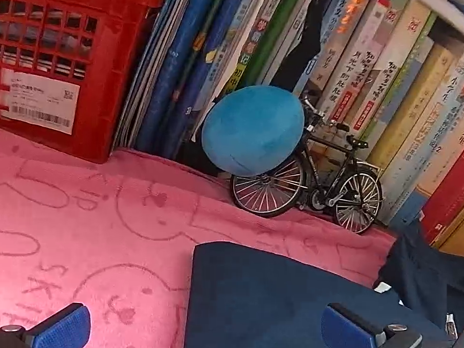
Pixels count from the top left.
Could you work out the distance between the blue plush ball near (253,128) and the red crate near (56,29)? [centimeters] A rough figure will do.
Answer:
16cm
4cm of clearance, enough for the blue plush ball near (253,128)?
Answer:
nope
the model bicycle near (351,193) vs the blue plush ball near (253,128), which is further away
Answer:
the model bicycle
